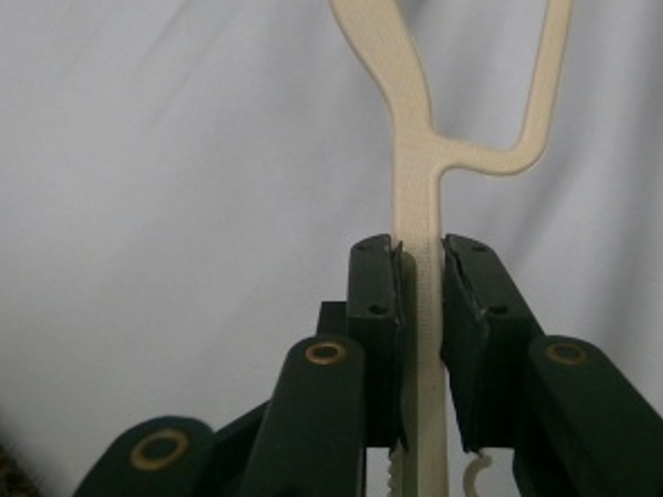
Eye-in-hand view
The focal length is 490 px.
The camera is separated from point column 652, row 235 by 13 centimetres.
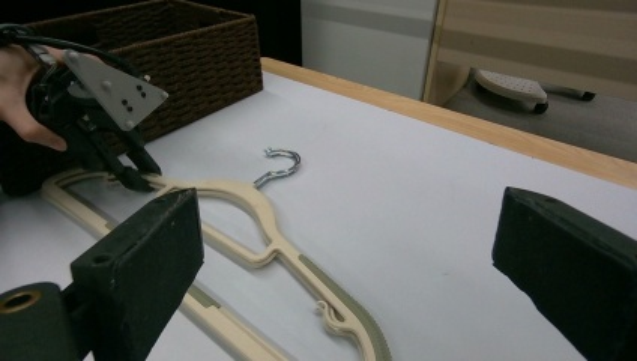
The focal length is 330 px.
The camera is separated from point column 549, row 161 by 41 centimetres.
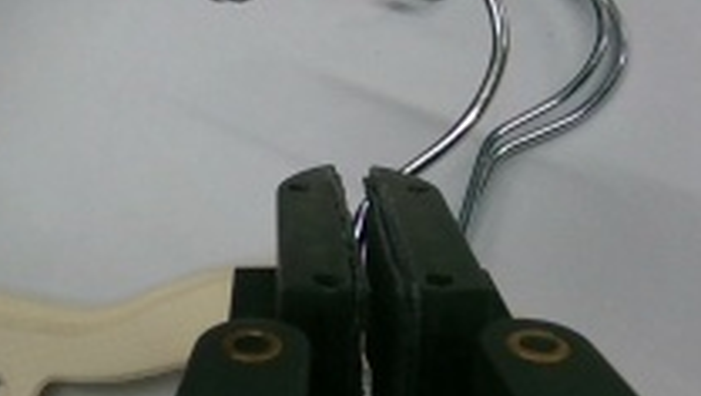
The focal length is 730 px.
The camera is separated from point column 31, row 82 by 19 centimetres.
